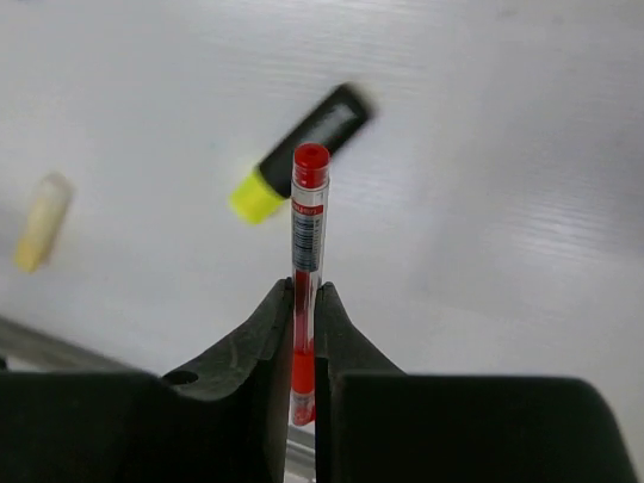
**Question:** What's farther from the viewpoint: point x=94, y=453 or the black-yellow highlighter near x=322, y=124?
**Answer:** the black-yellow highlighter near x=322, y=124

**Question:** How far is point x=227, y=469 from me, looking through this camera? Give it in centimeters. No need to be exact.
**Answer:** roughly 6cm

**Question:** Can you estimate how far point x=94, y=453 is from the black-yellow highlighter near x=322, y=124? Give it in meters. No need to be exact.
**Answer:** roughly 0.23m

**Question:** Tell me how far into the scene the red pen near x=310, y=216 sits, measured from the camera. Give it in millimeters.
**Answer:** roughly 116mm

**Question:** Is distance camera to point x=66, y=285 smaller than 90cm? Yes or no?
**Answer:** yes

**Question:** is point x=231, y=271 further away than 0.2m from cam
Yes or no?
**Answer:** yes

